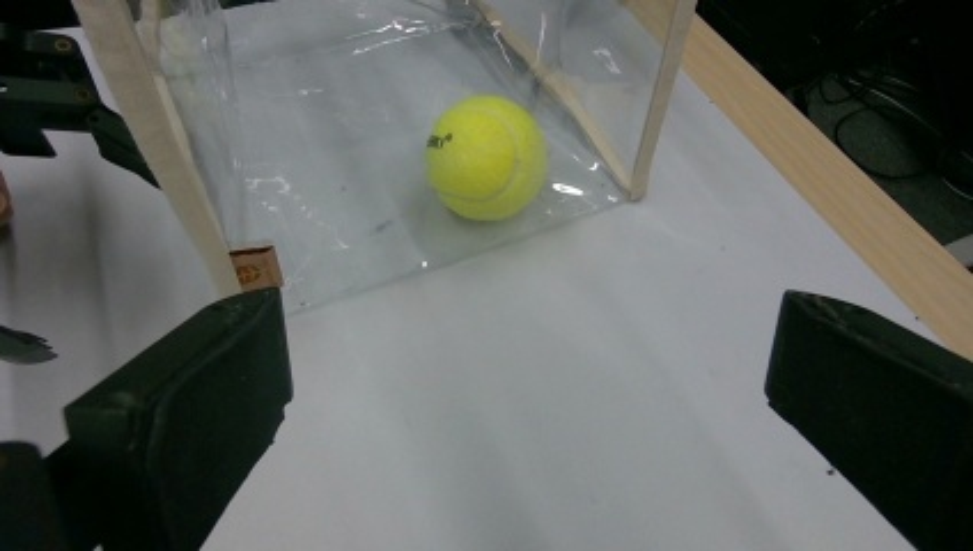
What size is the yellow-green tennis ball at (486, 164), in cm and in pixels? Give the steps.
Physical size ~ 6.3 cm
Opposite edges: (486, 97), (486, 219)
Apparent size = 219 - 97 = 122 px
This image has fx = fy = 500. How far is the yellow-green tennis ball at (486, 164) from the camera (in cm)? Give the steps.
Distance = focal length * physical size / apparent size = 500 * 6.3 / 122 = 25.8 cm
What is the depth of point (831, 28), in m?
1.370
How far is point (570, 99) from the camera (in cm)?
35.5
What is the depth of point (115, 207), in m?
0.274
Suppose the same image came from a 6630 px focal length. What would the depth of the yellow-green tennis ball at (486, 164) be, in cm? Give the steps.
Distance = focal length * physical size / apparent size = 6630 * 6.3 / 122 = 342.4 cm
